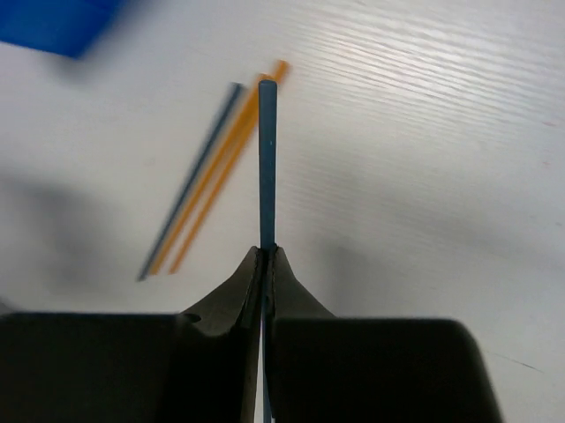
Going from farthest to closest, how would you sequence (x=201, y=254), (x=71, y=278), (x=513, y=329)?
1. (x=71, y=278)
2. (x=201, y=254)
3. (x=513, y=329)

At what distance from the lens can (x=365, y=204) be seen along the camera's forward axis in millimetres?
229

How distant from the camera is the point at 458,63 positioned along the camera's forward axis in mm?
195

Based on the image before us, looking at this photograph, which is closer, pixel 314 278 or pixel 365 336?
pixel 365 336

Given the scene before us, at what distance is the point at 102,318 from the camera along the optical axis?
0.034 metres

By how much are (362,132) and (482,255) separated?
0.107m

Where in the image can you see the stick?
(267, 149)

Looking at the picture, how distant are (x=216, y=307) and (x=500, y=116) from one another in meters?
0.196

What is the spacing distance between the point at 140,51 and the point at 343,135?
0.165 meters

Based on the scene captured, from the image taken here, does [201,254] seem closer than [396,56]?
No

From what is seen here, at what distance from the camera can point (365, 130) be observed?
21.9 centimetres

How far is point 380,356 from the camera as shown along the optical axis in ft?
0.103

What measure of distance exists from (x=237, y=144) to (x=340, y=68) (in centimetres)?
8.7

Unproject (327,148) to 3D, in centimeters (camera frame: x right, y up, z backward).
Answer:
(3.0, 4.5, -22.9)

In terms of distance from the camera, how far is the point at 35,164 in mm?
313

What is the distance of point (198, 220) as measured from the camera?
27.2 centimetres

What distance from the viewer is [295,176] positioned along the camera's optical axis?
9.44 inches

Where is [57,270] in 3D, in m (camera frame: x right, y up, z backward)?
(-0.220, -0.052, -0.335)
